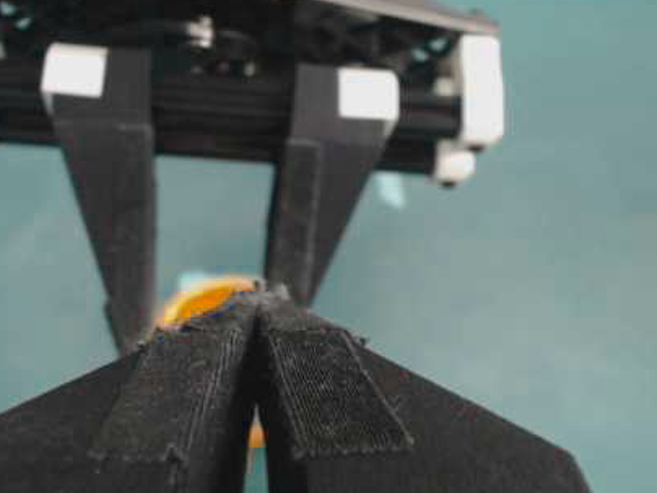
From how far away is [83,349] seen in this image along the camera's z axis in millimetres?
515

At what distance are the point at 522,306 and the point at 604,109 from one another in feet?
0.787

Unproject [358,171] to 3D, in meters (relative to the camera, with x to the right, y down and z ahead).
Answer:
(0.008, -0.019, 0.264)

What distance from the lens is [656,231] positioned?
62.6 cm

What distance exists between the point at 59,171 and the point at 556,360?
0.327 m

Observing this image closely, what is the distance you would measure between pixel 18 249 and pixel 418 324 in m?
0.230

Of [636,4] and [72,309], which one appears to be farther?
[636,4]

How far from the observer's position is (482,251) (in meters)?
0.601

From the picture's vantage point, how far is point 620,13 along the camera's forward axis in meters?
0.879

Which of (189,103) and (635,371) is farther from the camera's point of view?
(635,371)

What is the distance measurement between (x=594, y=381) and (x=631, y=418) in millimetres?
28

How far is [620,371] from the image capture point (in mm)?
523

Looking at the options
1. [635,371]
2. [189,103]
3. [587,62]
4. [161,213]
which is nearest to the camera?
[189,103]

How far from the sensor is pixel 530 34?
2.752 ft

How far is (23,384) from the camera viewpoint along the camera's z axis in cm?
49.3

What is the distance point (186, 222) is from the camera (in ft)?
2.003

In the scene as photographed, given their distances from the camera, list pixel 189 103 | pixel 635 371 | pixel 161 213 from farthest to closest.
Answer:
1. pixel 161 213
2. pixel 635 371
3. pixel 189 103

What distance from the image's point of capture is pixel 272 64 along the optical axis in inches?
10.74

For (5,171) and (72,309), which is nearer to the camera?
(72,309)

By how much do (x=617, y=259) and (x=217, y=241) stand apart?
22.8 centimetres

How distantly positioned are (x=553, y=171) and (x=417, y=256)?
134 mm

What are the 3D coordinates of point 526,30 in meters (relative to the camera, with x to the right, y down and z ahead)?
(0.157, -0.172, 0.844)

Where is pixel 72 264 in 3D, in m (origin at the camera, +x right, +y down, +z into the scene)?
(-0.143, 0.010, 0.572)
